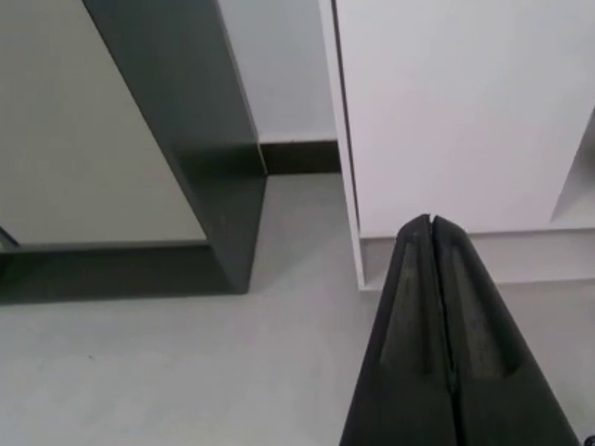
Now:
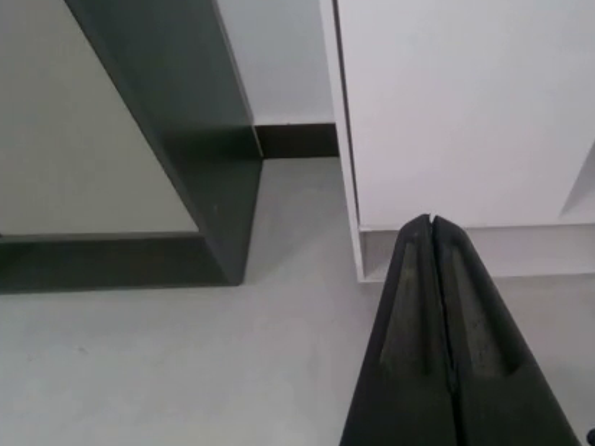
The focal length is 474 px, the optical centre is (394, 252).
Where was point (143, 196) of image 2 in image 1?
[155, 204]
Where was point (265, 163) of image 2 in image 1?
[270, 179]
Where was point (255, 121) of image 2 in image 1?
[260, 139]
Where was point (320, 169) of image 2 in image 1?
[323, 184]
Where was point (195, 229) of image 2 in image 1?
[203, 237]
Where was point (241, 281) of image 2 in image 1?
[246, 290]
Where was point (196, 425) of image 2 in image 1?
[202, 428]
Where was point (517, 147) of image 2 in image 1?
[506, 154]
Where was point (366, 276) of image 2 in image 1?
[367, 284]
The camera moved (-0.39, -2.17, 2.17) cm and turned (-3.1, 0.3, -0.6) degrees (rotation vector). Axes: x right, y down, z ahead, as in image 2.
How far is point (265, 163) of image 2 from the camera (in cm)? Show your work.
Match in image 1: (270, 179)
Lens distortion: small
With the camera's turn undone = (270, 179) rotated by (3.1, -0.3, 0.6) degrees = (267, 151)
Parallax in y = 151 − 163 = -12 px
Pixels from centre = 151 − 252 = -101 px
Depth = (focal length × move down − pixels from centre × move ahead) ÷ parallax = (474 × (-2.17) − (-101) × 2.17) ÷ (-12) = (-1028.58 − (-219.17)) ÷ (-12) = -809.41 ÷ (-12) = 67.5 cm
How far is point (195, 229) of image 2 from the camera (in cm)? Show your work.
Match in image 1: (203, 237)
Lens distortion: small
With the camera's turn undone = (203, 237) rotated by (3.1, -0.3, 0.6) degrees = (200, 209)
Parallax in y = 209 − 229 = -20 px
Pixels from centre = 209 − 252 = -43 px
Depth = (focal length × move down − pixels from centre × move ahead) ÷ parallax = (474 × (-2.17) − (-43) × 2.17) ÷ (-20) = (-1028.58 − (-93.31)) ÷ (-20) = -935.27 ÷ (-20) = 46.8 cm
